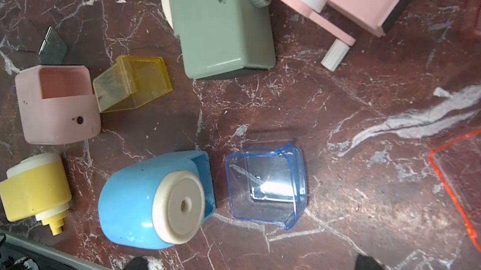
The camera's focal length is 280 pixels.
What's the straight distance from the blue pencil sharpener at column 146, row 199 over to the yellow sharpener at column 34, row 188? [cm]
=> Approx. 23.5 centimetres.
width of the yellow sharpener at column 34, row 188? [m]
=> Approx. 0.086 metres.
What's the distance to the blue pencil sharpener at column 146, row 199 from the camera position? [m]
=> Approx. 0.198 metres.
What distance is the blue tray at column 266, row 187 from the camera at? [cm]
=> Approx. 24.6 centimetres.
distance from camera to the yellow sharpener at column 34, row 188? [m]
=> Approx. 0.339 metres.
